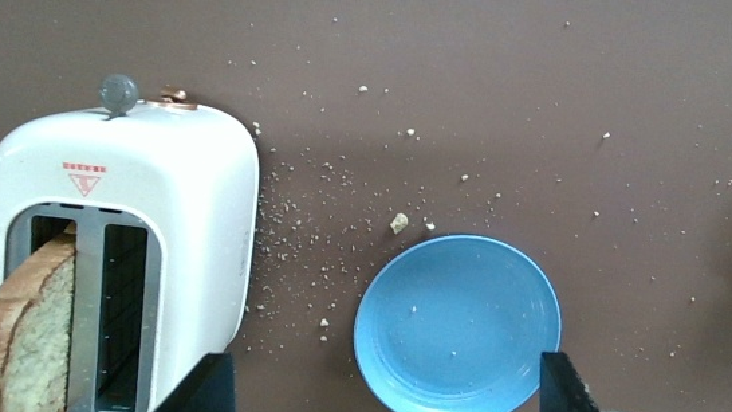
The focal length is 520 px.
fingertip-to-blue plate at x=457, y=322 distance - 358 mm
the toaster left or right of hand - Left
the toaster forward offset from fingertips along the tool axis - 144 mm
EE-frame vertical error the toaster - 42 mm up
